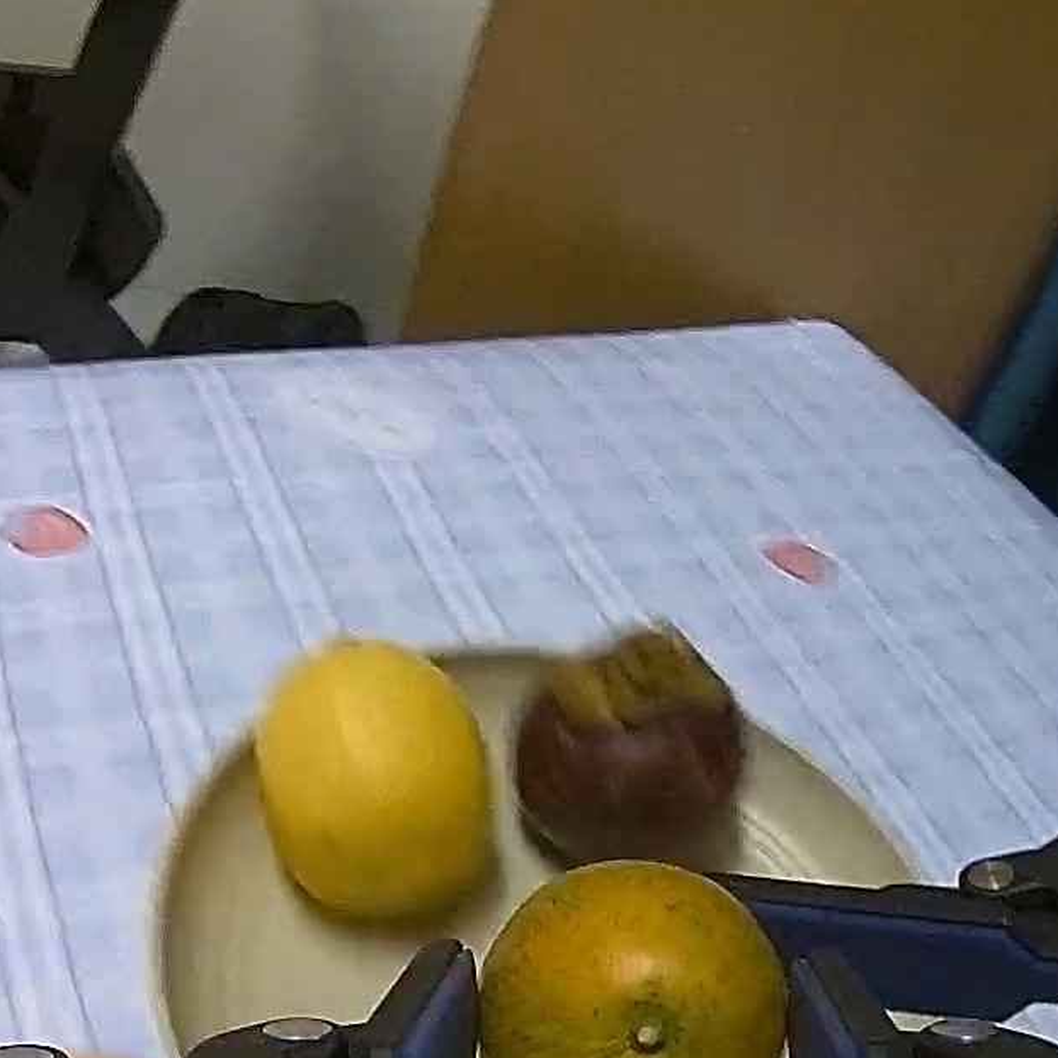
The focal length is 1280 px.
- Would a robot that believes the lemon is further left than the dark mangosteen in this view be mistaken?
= no
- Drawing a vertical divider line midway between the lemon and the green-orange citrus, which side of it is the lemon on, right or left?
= left
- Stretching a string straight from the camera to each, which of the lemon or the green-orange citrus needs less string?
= the green-orange citrus
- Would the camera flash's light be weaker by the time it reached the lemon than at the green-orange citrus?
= yes
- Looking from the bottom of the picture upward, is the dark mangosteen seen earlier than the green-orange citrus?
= no
